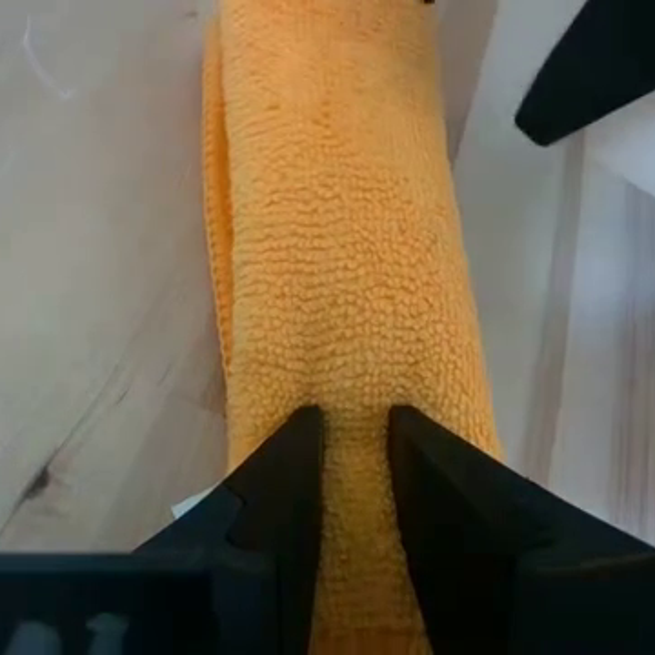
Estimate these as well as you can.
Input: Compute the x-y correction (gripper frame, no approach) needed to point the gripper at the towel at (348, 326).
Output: left: 0.0 inches, up: 0.8 inches
